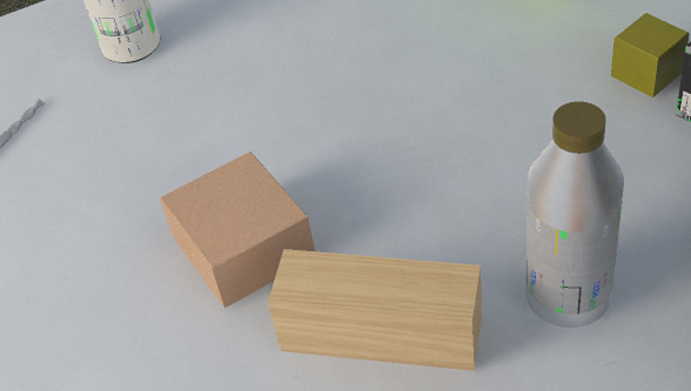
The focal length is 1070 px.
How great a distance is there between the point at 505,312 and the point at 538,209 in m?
0.108

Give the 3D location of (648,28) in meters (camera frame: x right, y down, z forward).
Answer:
(0.240, -0.132, 0.848)

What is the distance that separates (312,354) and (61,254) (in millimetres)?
219

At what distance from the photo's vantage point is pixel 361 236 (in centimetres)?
78.8

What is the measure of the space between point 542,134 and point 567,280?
0.631ft

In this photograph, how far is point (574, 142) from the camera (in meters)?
0.607

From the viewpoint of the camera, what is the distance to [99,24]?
0.925m

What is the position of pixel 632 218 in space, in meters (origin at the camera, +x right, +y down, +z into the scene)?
(0.207, 0.017, 0.770)

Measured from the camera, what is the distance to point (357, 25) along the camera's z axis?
3.145ft

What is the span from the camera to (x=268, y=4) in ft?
3.262

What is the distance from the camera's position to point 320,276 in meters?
0.697

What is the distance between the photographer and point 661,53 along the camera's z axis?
0.826m

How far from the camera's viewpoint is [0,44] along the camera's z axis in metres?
0.998

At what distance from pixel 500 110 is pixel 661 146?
129 mm

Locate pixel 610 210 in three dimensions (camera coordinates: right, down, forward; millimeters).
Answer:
(158, 9, 637)

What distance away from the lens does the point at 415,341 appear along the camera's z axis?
686 mm
